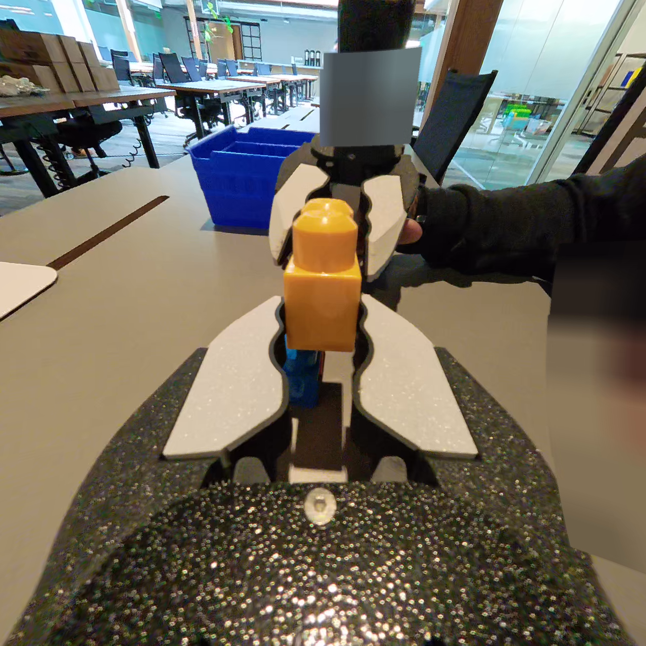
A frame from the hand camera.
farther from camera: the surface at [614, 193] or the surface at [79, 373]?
It would be the surface at [614, 193].
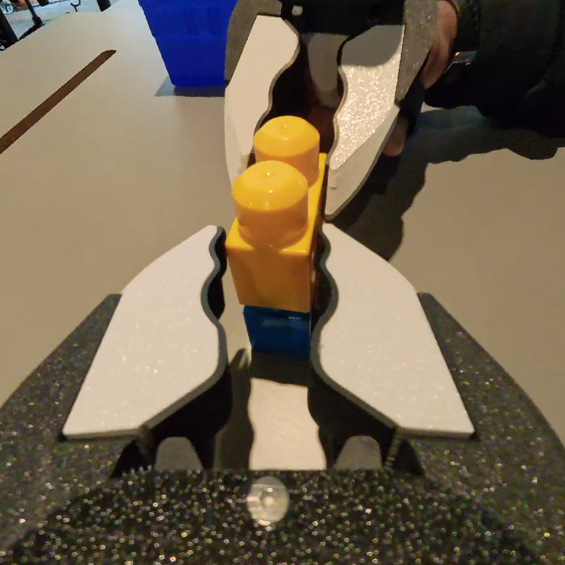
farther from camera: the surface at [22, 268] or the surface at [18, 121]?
It would be the surface at [18, 121].
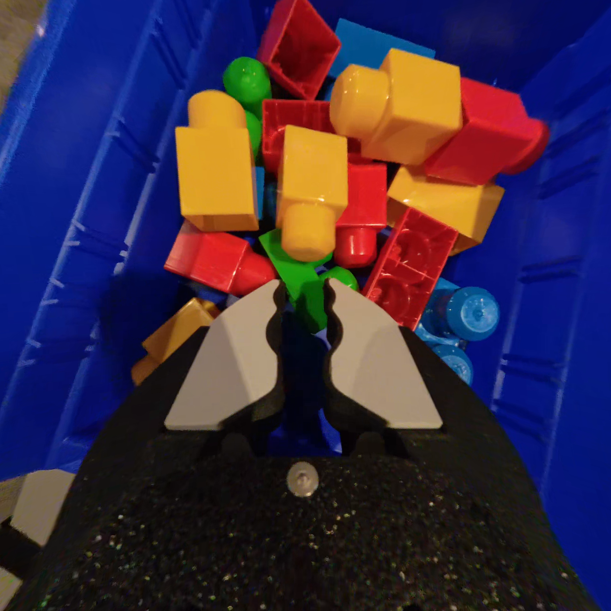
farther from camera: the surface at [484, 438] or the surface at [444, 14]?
It would be the surface at [444, 14].
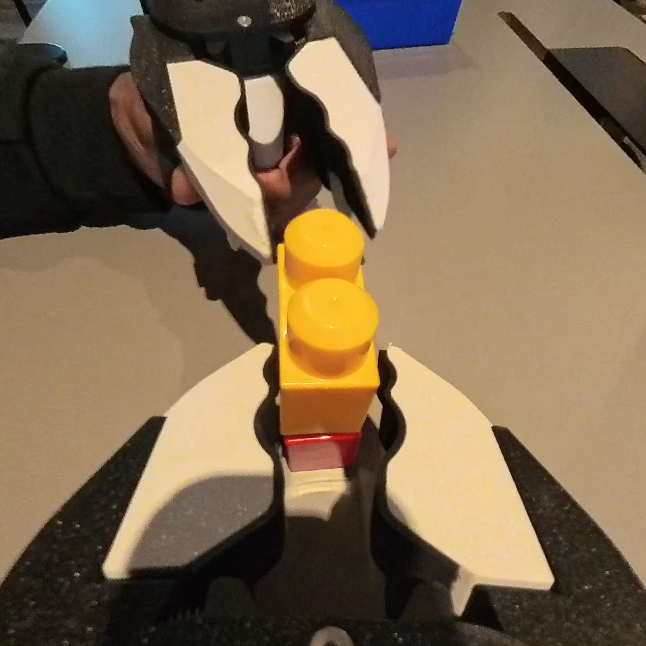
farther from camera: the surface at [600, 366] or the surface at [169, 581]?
It would be the surface at [600, 366].
